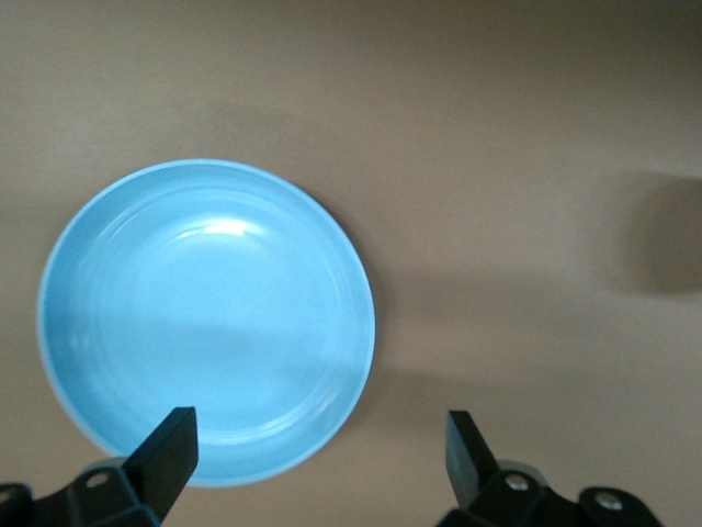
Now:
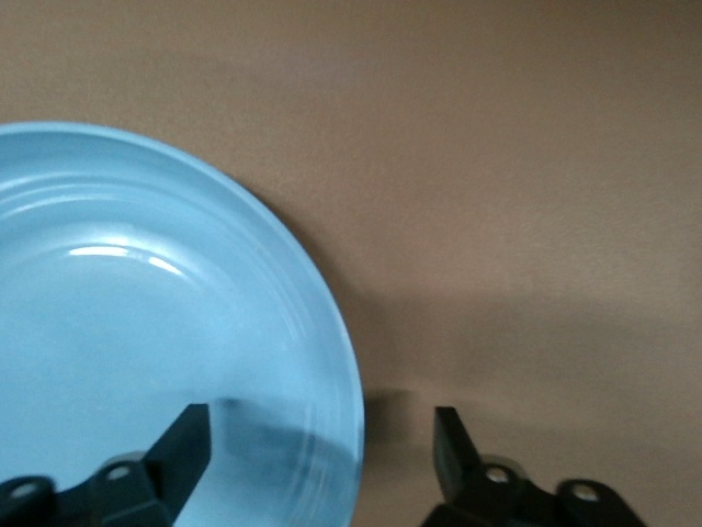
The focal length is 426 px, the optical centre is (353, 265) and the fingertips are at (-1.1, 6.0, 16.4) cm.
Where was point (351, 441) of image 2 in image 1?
[364, 366]
